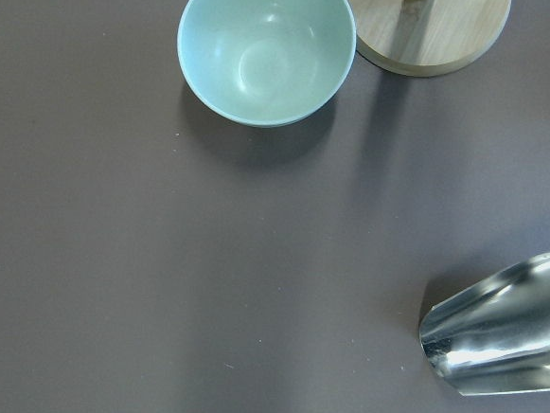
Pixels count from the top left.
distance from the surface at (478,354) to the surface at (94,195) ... 34 centimeters.
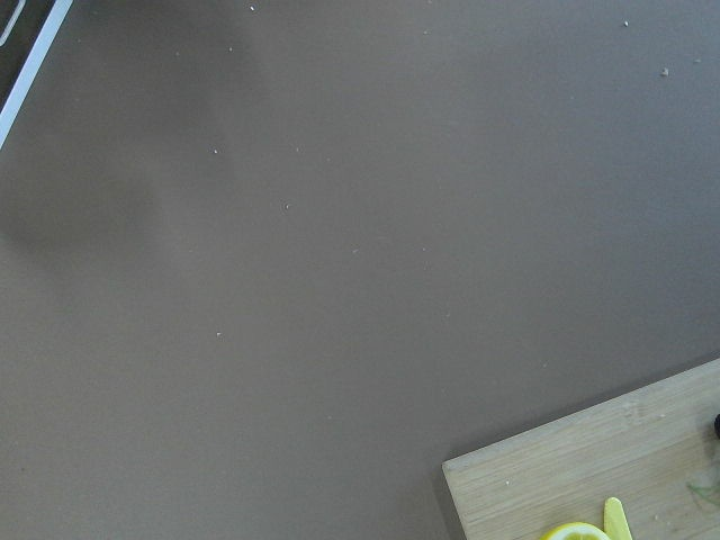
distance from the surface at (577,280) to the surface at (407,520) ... 22 centimeters.
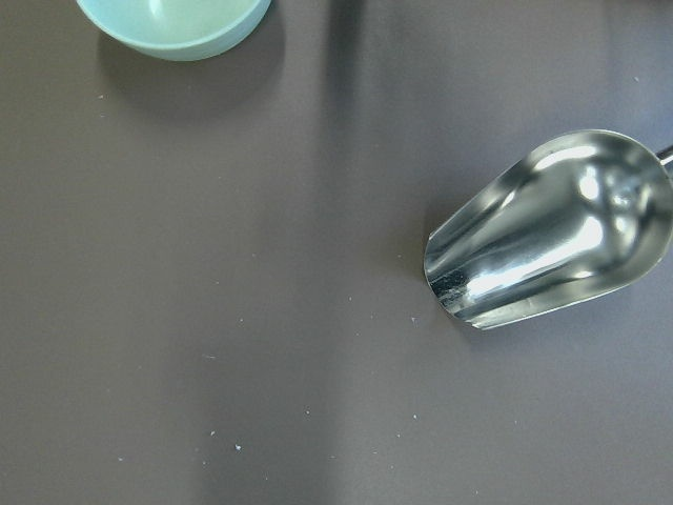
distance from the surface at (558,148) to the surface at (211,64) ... 24 centimeters.
